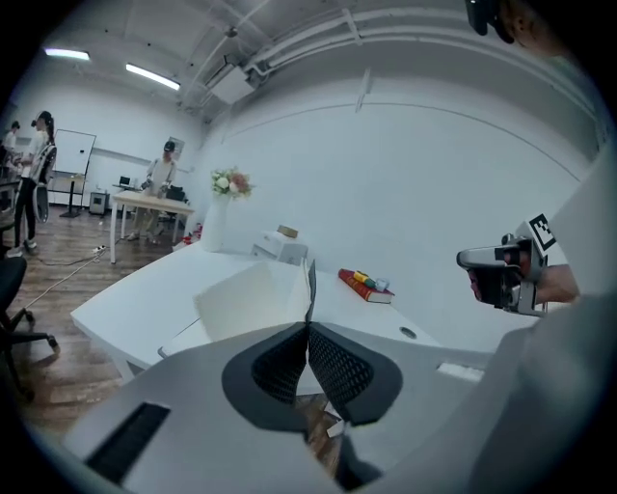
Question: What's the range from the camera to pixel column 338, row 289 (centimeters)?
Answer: 64.2 cm

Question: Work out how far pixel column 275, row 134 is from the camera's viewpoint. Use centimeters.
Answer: 147.6 cm

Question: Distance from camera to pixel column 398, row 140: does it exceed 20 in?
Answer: Yes

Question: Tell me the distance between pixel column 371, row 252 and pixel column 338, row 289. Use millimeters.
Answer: 422 mm

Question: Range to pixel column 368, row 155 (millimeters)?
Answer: 930 mm

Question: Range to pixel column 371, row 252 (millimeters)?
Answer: 913 mm

